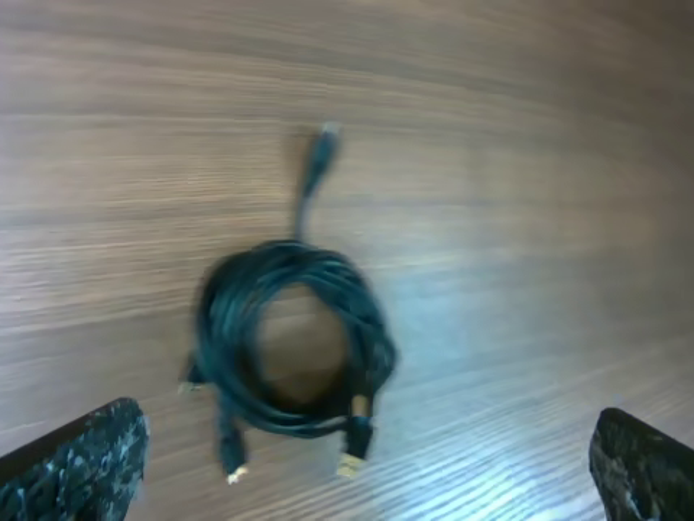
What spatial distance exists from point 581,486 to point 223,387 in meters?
0.362

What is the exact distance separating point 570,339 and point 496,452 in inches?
5.21

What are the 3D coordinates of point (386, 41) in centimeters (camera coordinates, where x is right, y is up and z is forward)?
(3.1, 16.7, 35.5)

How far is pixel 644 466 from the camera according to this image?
7.5 cm

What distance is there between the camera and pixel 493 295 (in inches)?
15.24

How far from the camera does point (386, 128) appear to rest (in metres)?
0.349

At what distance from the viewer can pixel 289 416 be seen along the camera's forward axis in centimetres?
27.2

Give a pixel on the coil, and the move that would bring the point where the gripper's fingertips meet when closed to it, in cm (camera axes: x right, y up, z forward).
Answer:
[289,340], offset (-4.0, -1.7, 20.5)

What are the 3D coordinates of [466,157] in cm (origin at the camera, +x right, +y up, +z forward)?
(9.9, 8.6, 38.5)

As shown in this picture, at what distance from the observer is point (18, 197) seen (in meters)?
0.241

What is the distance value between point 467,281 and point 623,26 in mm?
384

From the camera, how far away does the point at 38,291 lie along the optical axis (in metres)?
0.241

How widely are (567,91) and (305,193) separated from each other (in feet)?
1.024

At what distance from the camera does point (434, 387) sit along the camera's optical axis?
13.84 inches

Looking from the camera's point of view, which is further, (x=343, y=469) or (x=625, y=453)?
(x=343, y=469)

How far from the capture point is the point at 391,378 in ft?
1.096

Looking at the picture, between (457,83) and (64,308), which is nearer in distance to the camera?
(64,308)

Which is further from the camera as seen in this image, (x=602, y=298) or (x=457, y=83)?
(x=602, y=298)
